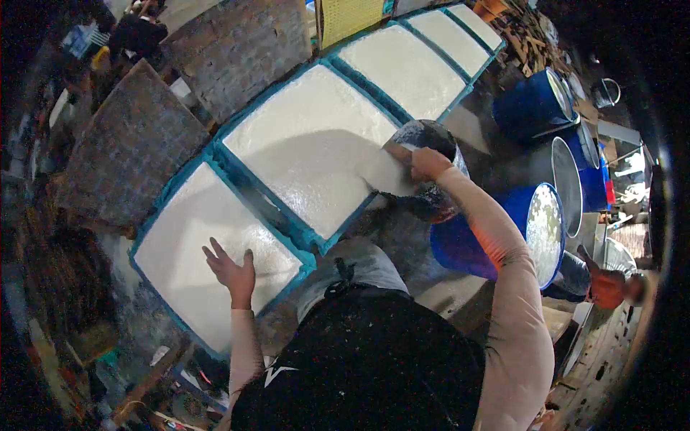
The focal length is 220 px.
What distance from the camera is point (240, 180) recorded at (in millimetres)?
643

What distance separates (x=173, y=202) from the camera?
1.947ft

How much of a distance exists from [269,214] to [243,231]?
0.319 feet

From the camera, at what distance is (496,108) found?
167.2 centimetres

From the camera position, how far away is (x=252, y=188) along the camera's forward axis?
64.8 cm

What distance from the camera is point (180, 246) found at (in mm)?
608

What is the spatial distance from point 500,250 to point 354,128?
58.4cm

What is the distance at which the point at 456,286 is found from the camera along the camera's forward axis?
1.443m

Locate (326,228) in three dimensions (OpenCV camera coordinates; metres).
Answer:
(-0.014, 0.041, 0.673)

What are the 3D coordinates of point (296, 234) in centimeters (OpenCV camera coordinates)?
(-10.7, 5.8, 66.6)

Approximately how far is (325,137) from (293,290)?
501 mm

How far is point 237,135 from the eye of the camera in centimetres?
64.2

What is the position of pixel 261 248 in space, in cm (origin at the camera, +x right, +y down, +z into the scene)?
(-21.3, 10.0, 63.9)

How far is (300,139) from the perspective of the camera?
2.240 feet

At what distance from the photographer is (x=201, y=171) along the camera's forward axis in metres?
0.618
